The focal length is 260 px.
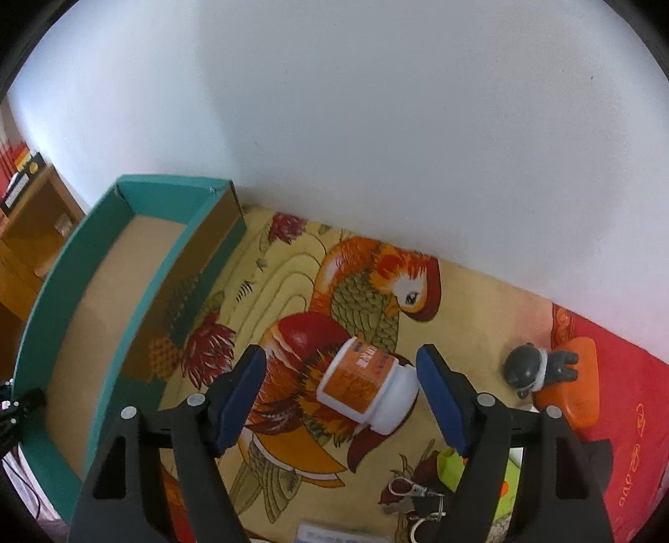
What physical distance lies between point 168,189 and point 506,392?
326mm

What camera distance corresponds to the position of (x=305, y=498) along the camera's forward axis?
11.3 centimetres

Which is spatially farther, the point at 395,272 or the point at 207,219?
the point at 395,272

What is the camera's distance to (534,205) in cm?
12.7

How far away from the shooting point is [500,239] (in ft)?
0.525

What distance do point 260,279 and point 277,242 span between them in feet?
0.122

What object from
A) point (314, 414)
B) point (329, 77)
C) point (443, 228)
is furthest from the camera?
point (443, 228)

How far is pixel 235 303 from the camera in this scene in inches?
7.20

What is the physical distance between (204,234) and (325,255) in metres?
0.095

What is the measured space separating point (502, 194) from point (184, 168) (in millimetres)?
296

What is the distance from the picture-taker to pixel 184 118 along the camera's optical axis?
16.7 centimetres

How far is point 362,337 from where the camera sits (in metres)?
0.169

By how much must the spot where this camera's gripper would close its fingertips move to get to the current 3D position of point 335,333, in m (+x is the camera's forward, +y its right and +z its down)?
(0.042, -0.003, -0.001)

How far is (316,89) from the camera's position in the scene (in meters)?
0.124

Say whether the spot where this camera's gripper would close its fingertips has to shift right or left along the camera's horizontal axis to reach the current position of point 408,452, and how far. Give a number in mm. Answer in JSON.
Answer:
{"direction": "right", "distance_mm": 42}

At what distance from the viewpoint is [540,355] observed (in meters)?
0.122

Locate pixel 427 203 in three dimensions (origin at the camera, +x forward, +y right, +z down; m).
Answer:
(0.164, 0.061, -0.053)

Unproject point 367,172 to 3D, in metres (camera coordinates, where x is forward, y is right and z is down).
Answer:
(0.160, 0.019, -0.072)

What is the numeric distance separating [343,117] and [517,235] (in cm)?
14.4

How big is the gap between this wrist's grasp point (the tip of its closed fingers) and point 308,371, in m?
0.041

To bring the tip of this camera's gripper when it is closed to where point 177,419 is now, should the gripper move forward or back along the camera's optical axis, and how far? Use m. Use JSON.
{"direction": "back", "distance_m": 0.072}

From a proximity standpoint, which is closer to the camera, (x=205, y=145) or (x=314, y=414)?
(x=314, y=414)

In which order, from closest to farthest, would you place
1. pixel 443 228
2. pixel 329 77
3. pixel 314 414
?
pixel 329 77 → pixel 314 414 → pixel 443 228

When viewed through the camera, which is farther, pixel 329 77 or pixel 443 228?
pixel 443 228

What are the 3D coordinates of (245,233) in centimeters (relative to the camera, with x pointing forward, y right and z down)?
(21.3, -8.2, -4.1)

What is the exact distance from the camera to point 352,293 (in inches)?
7.34

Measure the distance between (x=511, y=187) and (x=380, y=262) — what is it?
0.376ft
